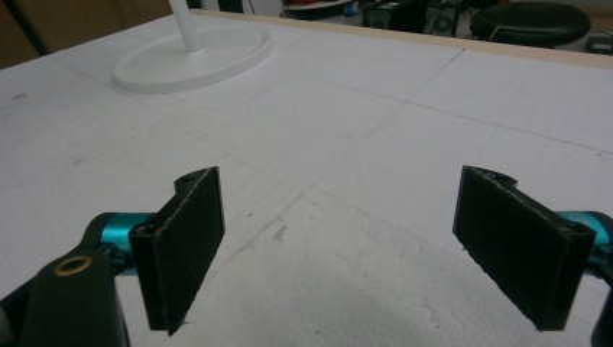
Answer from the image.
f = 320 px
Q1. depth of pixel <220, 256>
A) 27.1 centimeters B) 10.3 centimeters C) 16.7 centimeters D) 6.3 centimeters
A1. C)

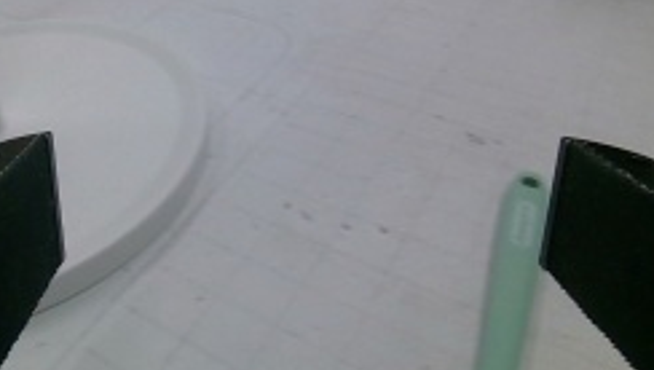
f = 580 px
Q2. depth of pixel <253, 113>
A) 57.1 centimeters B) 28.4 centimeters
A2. B)

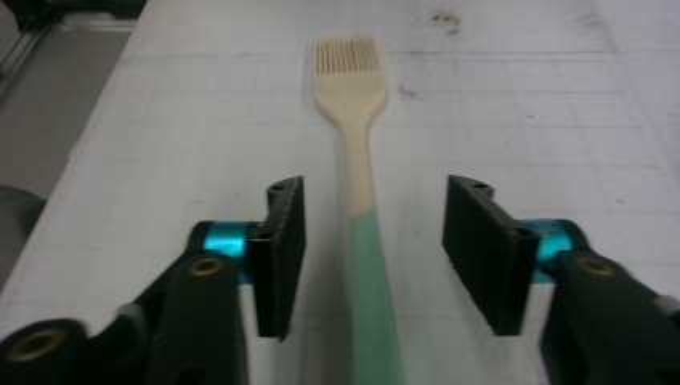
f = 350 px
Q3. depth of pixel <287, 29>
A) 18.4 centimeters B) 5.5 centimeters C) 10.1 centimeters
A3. A)

